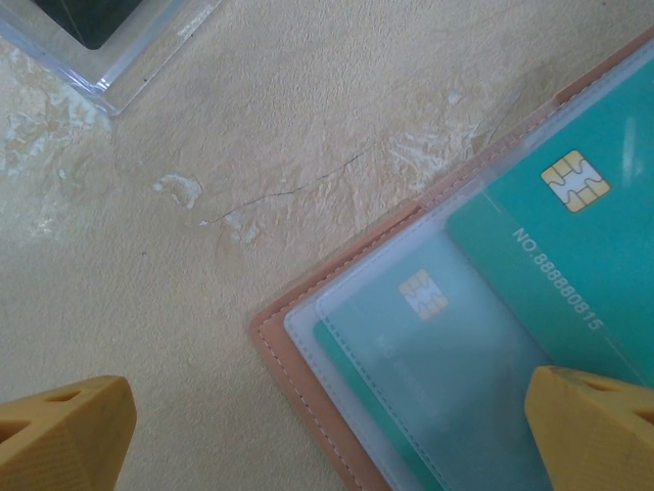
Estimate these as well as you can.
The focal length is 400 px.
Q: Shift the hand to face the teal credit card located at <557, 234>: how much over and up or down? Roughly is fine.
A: Right: 0.05 meters, then up: 0.03 meters.
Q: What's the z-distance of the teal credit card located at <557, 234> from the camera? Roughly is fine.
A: 0.09 meters.
